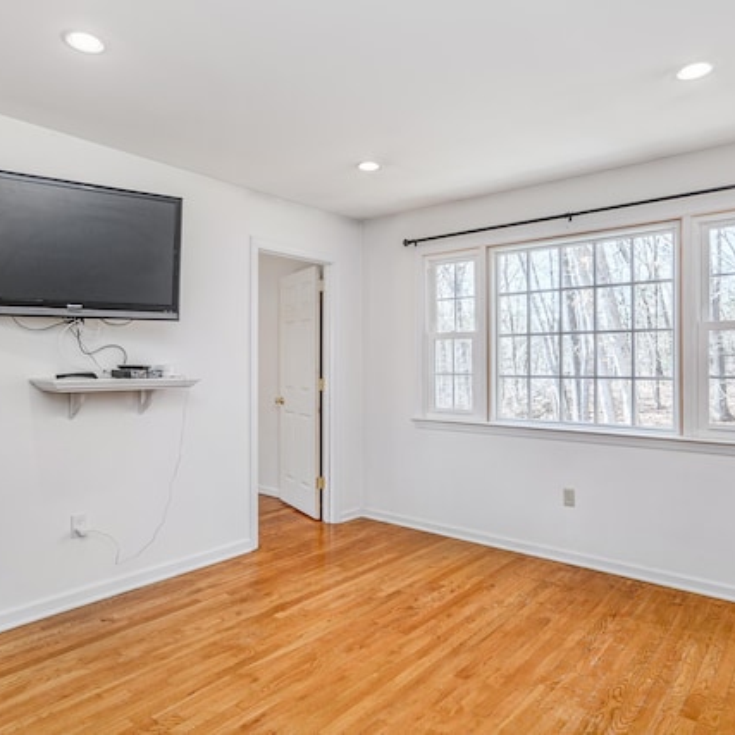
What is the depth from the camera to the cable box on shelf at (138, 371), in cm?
326.1
